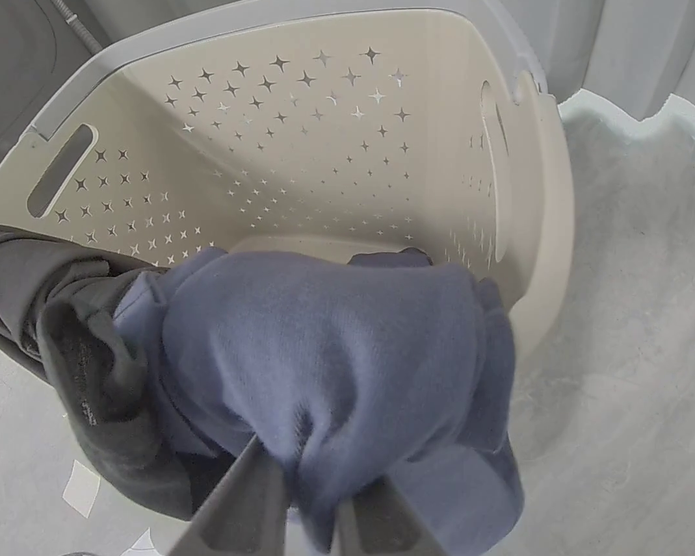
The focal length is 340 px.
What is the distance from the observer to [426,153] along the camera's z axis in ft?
1.016

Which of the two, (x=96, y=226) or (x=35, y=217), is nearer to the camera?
(x=35, y=217)

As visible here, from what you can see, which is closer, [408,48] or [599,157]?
[408,48]

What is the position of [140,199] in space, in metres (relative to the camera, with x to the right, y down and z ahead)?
(-0.244, -0.090, 0.345)

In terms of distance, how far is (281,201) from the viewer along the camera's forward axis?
0.447m

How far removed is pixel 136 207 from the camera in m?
0.342

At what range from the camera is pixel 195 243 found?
45.1cm

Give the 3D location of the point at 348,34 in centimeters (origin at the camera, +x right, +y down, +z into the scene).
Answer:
(0.6, -18.6, 22.2)

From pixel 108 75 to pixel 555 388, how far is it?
0.621 m

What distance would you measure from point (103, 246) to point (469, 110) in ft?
1.228

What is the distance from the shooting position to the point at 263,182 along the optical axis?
1.353 ft

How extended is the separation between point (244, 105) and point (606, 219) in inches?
21.38

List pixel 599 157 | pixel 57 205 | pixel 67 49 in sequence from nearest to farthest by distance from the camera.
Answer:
1. pixel 57 205
2. pixel 67 49
3. pixel 599 157

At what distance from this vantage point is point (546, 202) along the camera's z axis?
8.9cm

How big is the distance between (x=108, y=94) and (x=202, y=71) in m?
0.111

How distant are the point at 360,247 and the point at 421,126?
0.752ft

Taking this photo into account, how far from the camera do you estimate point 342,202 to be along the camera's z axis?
42.0 centimetres

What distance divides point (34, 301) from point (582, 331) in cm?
54.8

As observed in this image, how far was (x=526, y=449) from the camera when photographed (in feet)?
1.167

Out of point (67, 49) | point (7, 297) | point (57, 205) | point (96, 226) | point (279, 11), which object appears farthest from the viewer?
point (67, 49)

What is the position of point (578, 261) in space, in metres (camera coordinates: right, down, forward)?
(0.335, -0.018, 0.446)

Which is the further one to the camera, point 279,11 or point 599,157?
point 599,157

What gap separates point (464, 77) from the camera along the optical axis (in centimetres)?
20.9
